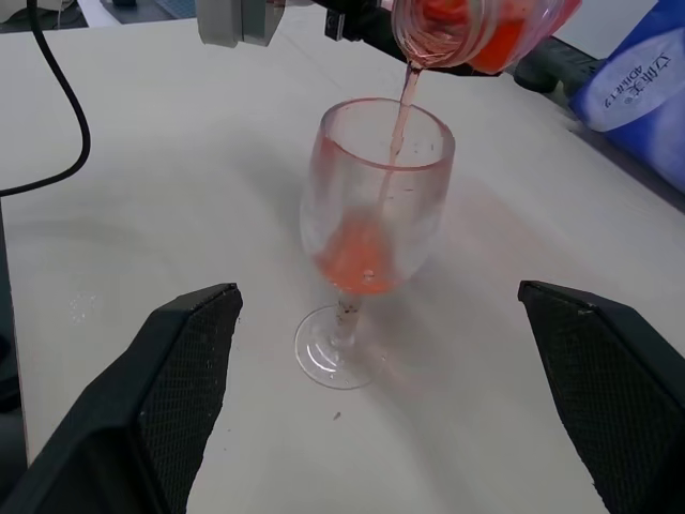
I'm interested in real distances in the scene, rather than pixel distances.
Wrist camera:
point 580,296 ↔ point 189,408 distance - 7.7 centimetres.
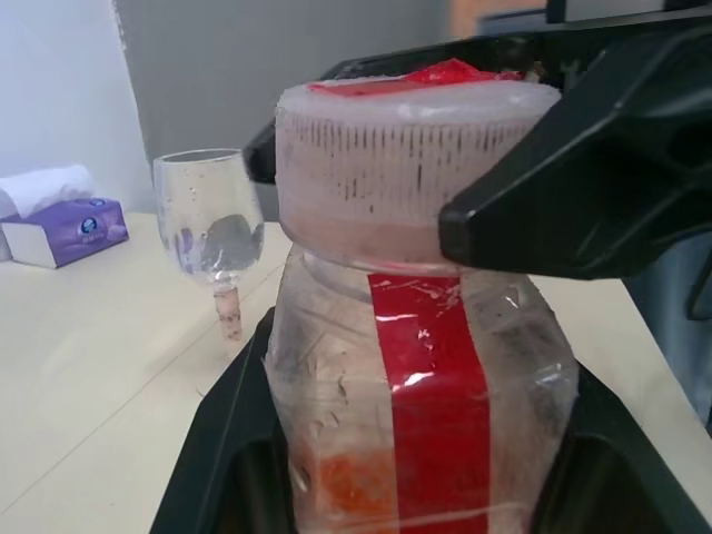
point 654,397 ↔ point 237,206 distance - 30.5 centimetres.
